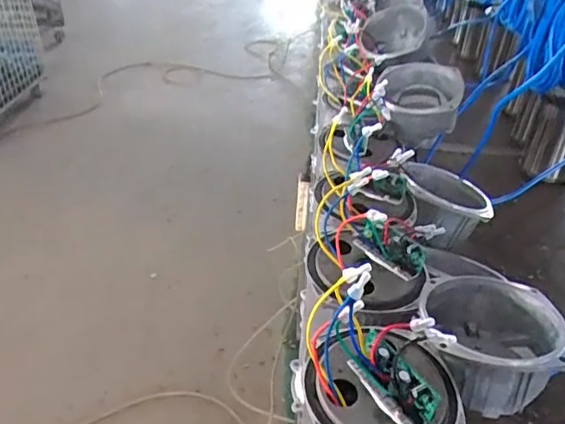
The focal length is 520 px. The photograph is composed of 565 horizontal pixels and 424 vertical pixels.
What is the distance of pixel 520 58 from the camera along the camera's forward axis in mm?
1014

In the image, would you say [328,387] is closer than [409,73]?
Yes

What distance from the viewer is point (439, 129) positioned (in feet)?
2.695

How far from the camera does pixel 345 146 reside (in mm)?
814

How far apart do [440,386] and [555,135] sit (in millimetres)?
909

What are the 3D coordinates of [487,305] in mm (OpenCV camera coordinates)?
(227, 103, 580)

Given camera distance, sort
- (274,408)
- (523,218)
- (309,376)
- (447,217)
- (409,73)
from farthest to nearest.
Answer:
(274,408) → (523,218) → (409,73) → (447,217) → (309,376)

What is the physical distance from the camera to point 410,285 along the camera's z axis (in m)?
0.565

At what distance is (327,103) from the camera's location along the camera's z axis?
95.4cm

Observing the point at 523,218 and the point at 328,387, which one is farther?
the point at 523,218

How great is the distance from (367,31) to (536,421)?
75.6 cm

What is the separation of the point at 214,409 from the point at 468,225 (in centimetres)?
115.2

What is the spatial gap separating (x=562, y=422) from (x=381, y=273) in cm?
36.0

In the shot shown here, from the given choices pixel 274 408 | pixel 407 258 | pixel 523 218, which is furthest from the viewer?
pixel 274 408

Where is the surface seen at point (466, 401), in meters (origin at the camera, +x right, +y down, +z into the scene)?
(0.171, 0.176, 0.485)

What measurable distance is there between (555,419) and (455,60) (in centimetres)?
170.3

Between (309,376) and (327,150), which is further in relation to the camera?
(327,150)

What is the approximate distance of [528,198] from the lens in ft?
4.034

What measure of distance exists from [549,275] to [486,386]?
0.547m

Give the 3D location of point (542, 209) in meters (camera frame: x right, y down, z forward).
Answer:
(0.593, -0.007, 1.197)

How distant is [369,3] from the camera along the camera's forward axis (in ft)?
4.465

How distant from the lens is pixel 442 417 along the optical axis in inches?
17.14

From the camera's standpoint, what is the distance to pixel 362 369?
1.522 feet
